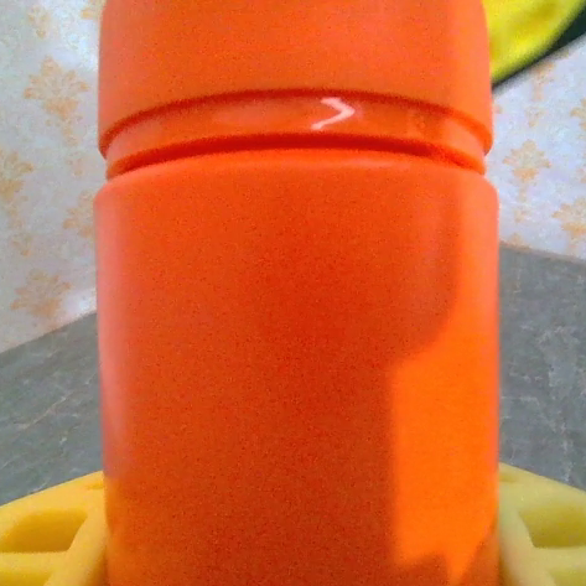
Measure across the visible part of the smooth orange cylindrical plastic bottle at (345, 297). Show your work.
Real size ~ 4.9 cm
Edge pixels: (98, 297), (497, 297)
Apparent size = 497 - 98 = 399 px
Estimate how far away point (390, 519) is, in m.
0.052
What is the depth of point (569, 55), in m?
0.541
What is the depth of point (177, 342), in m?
0.051
